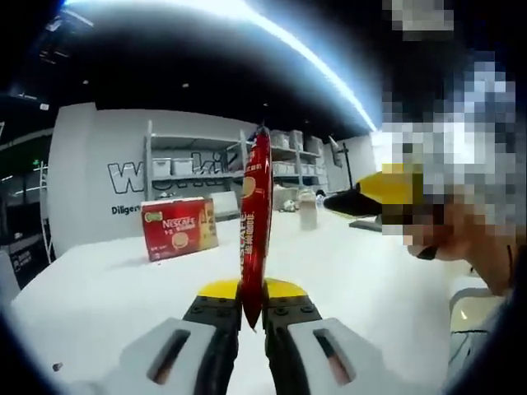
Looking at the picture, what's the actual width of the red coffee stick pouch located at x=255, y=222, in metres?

0.018m

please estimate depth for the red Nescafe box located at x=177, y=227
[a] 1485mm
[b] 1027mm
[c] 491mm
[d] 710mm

[c]

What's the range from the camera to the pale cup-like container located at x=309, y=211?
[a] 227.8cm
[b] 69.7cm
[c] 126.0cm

[b]

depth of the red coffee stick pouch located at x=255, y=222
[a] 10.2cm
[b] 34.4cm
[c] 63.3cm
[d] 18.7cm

[a]

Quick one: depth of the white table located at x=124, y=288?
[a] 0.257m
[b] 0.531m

[a]

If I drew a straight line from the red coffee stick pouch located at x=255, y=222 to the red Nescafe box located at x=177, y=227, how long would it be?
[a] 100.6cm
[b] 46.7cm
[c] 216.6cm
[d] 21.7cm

[b]

